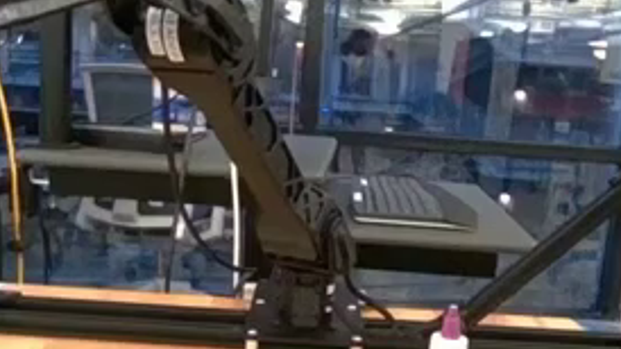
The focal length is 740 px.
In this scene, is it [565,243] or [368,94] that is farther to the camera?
[368,94]

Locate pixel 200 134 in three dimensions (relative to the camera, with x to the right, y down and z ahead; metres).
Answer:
(-0.184, -0.063, 1.251)

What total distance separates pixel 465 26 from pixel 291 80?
79.4cm

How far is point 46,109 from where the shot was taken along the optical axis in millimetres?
1156

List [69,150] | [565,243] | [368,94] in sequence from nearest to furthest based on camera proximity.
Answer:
[565,243], [69,150], [368,94]

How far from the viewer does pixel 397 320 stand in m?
0.825

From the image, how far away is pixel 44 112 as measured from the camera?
115.9 centimetres

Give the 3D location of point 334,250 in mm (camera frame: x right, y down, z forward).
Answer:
(24, 77, 737)

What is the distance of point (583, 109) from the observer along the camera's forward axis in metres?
3.326

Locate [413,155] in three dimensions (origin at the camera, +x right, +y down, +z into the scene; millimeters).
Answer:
(470, -81, 3373)

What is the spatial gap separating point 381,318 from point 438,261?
1.104ft

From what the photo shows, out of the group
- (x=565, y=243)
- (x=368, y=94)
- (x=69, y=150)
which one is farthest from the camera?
(x=368, y=94)

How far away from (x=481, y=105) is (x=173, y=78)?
9.587ft

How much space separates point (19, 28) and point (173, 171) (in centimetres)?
62.8

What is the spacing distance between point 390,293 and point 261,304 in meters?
0.366

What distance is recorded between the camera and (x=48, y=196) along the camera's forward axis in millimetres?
1157

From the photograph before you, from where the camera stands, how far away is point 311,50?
327.8 centimetres

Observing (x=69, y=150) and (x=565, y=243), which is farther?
(x=69, y=150)

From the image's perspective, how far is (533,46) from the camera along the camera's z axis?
10.771ft

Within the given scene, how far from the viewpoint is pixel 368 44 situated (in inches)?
129.67

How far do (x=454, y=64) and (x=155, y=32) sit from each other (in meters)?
2.910

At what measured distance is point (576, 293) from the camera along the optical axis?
2241mm
